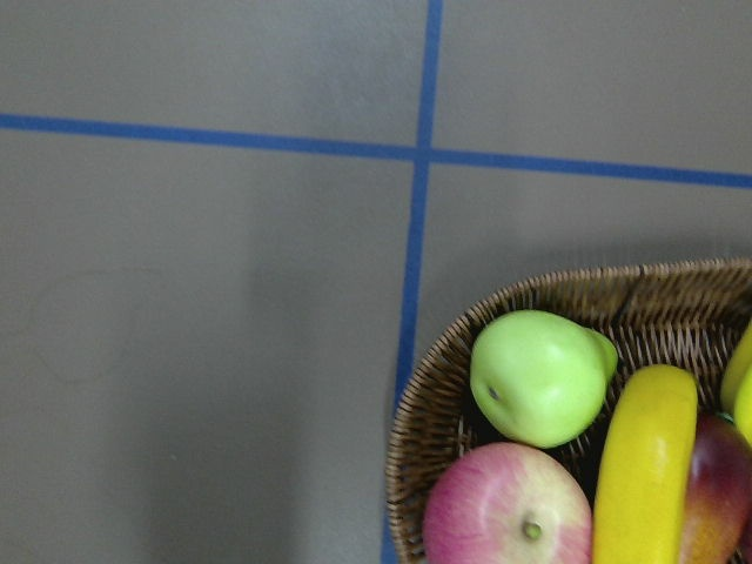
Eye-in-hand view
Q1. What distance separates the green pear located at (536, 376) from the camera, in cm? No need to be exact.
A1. Roughly 27 centimeters from the viewpoint.

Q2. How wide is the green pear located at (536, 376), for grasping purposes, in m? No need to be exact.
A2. Probably around 0.07 meters.

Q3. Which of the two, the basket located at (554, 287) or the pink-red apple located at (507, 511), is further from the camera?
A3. The basket is further away.

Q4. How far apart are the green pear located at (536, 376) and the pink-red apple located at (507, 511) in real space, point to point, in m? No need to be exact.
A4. About 0.07 meters.

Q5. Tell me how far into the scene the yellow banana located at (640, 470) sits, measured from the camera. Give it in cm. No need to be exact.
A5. Roughly 26 centimeters.

